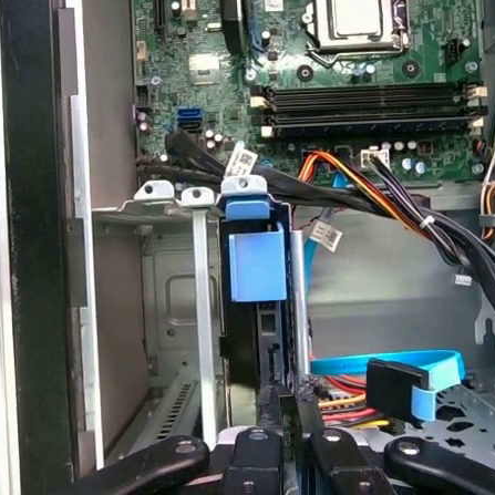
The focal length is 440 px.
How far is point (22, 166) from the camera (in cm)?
15.0
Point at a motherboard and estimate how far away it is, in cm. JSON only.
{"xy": [350, 60], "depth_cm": 30.8}
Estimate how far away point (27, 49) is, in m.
0.15
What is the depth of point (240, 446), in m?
0.10
